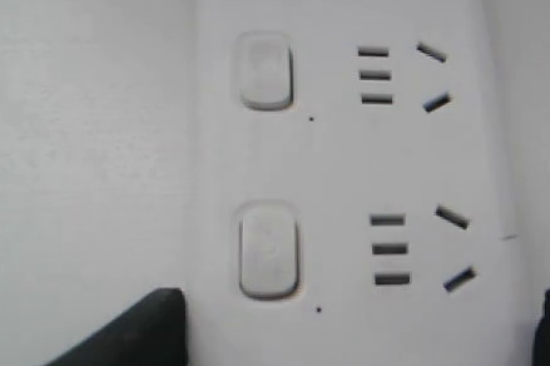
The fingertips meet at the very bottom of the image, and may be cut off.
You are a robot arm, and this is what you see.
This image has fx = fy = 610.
Query: Measured only along the gripper's pointing direction, how far away from the fingertips is the switches? No need to be exact.
Result: Around 1 cm.
Query: What lateral offset separates the switches from the gripper's fingertips? No need to be exact.
Result: 2 cm to the left.
